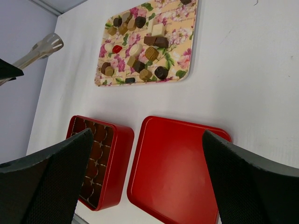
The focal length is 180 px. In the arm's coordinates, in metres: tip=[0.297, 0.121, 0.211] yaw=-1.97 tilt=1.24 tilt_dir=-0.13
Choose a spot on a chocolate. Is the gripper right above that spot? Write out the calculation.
Chocolate: pixel (150, 53)
Going straight down, the gripper lands at: (220, 149)
Offset right in the picture ≈ -0.125 m
Offset up in the picture ≈ 0.213 m
Picture right, in the arm's axes = (cos(yaw), sin(yaw)) = (cos(-1.97), sin(-1.97)) = (-0.389, -0.921)
Picture up, in the arm's axes = (-sin(yaw), cos(yaw)) = (0.921, -0.389)
Move = offset right · picture right + offset up · picture up = -0.125 · (-0.389, -0.921) + 0.213 · (0.921, -0.389) = (0.245, 0.032) m
New position = tip + move = (0.297, 0.121) + (0.245, 0.032) = (0.542, 0.153) m
Distance to move = √(0.245² + 0.032²) = 0.247 m
Lined up (within 0.02 m)? 0.247 ≥ 0.02, so no
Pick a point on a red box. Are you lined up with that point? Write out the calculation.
Red box: pixel (120, 154)
Going straight down, the gripper lands at: (220, 149)
Offset right in the picture ≈ -0.199 m
Offset up in the picture ≈ -0.005 m
Picture right, in the arm's axes = (cos(yaw), sin(yaw)) = (cos(-1.97), sin(-1.97)) = (-0.389, -0.921)
Picture up, in the arm's axes = (-sin(yaw), cos(yaw)) = (0.921, -0.389)
Move = offset right · picture right + offset up · picture up = -0.199 · (-0.389, -0.921) + (-0.005) · (0.921, -0.389) = (0.073, 0.185) m
New position = tip + move = (0.297, 0.121) + (0.073, 0.185) = (0.370, 0.306) m
Distance to move = √(0.073² + 0.185²) = 0.199 m
Lined up (within 0.02 m)? 0.199 ≥ 0.02, so no
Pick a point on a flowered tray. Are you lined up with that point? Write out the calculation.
Flowered tray: pixel (184, 47)
Going straight down, the gripper lands at: (220, 149)
Offset right in the picture ≈ -0.049 m
Offset up in the picture ≈ 0.207 m
Picture right, in the arm's axes = (cos(yaw), sin(yaw)) = (cos(-1.97), sin(-1.97)) = (-0.389, -0.921)
Picture up, in the arm's axes = (-sin(yaw), cos(yaw)) = (0.921, -0.389)
Move = offset right · picture right + offset up · picture up = -0.049 · (-0.389, -0.921) + 0.207 · (0.921, -0.389) = (0.210, -0.035) m
New position = tip + move = (0.297, 0.121) + (0.210, -0.035) = (0.507, 0.086) m
Distance to move = √(0.210² + (-0.035)²) = 0.213 m
Lined up (within 0.02 m)? 0.213 ≥ 0.02, so no
